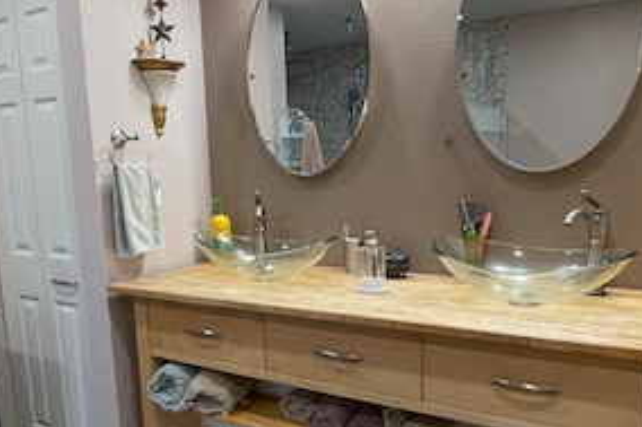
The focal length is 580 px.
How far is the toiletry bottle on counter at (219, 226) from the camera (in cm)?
233.0
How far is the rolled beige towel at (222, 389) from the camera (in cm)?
198.2
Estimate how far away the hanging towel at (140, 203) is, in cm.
205.7
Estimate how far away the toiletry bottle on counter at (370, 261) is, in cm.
192.6
